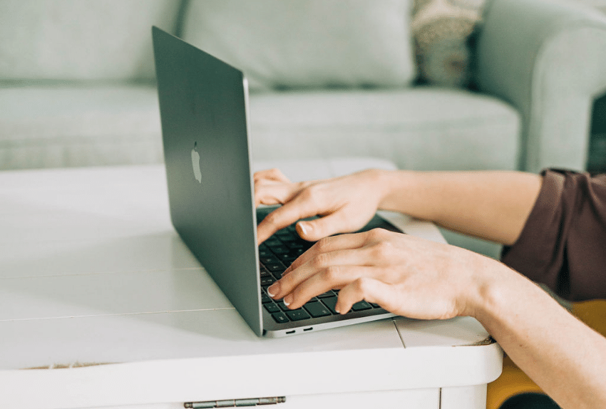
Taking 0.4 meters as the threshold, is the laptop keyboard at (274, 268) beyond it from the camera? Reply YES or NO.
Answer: YES
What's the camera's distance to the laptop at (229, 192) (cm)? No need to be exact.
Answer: Around 72 centimeters.
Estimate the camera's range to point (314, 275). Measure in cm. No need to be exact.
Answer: Looks like 74 centimeters.
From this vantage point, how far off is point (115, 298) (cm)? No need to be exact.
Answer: I'd say 79 centimeters.
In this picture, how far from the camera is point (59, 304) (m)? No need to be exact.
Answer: I'd say 0.78 meters.
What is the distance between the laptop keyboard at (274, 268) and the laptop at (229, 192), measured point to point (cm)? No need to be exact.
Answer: Somewhere around 13 centimeters.
